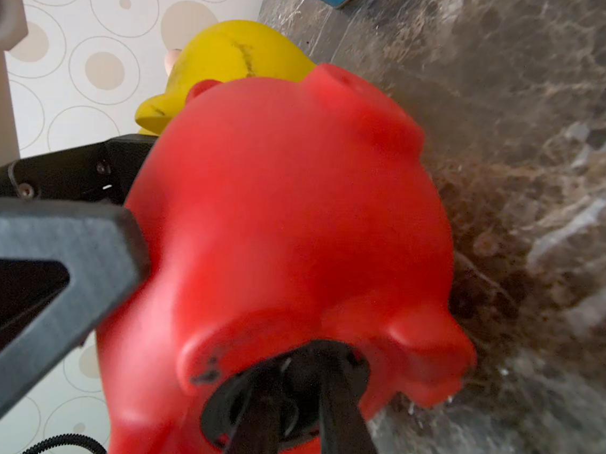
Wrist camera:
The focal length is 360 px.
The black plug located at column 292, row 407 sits 0.7 centimetres from the gripper's fingertips.
